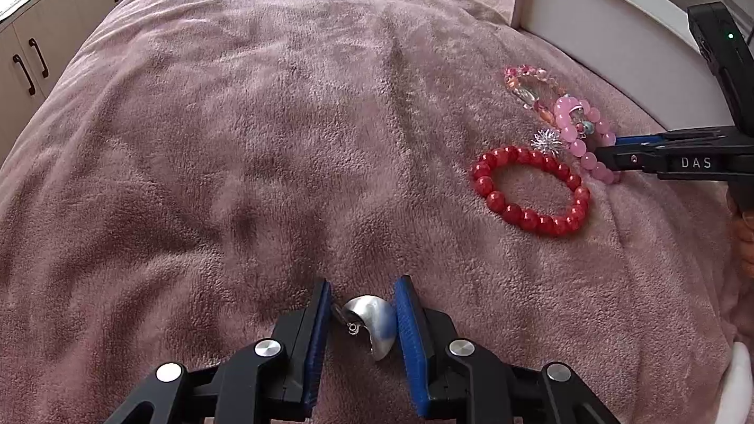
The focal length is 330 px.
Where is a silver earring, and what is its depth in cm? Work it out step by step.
Location: (374, 321)
Endpoints: (353, 298), (394, 345)
Size in pixels = sqrt((394 - 353)**2 + (345 - 298)**2) = 62 px
True size ~ 2.2 cm
Depth = focal length * true size / size in pixels = 330 * 2.2 / 62 = 11.7 cm
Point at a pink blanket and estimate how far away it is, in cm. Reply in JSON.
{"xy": [260, 96], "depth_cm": 17.3}
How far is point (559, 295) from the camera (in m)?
0.122
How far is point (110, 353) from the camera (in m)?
0.090
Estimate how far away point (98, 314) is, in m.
0.097
